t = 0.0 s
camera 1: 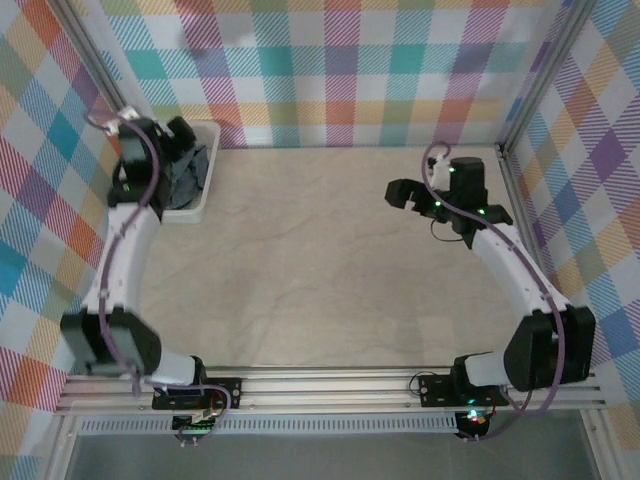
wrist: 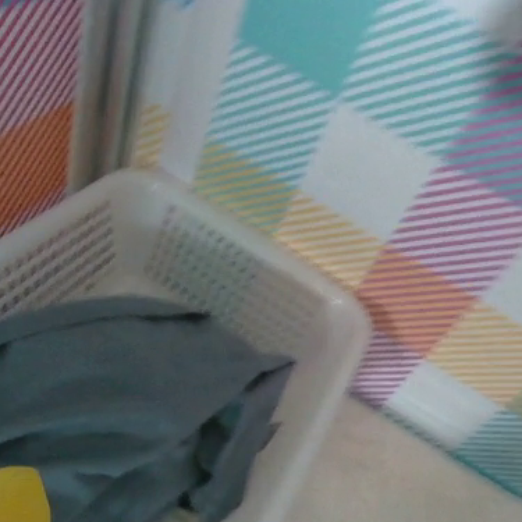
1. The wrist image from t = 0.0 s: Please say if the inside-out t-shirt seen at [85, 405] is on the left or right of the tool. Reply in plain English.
The inside-out t-shirt seen at [85, 405] lies to the gripper's left.
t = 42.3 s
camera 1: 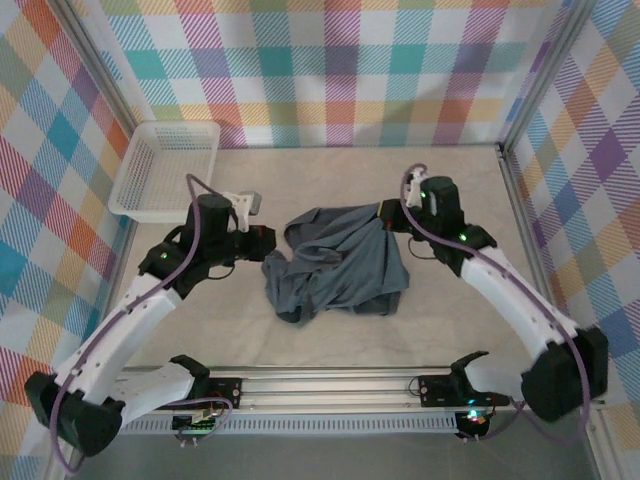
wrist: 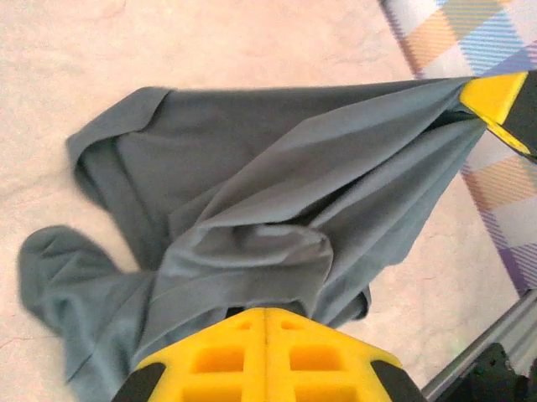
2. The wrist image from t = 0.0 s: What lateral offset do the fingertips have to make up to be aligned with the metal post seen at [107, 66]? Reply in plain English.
The side offset from the fingertips to the metal post seen at [107, 66] works out to 156 millimetres left.
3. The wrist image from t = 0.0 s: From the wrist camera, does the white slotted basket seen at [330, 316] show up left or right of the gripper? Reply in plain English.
To reach the white slotted basket seen at [330, 316], the hand has to go right.
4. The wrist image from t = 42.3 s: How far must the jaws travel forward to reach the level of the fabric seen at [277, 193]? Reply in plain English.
Depth-wise, along the approach, the fabric seen at [277, 193] lies in front of the fingers by 156 millimetres.
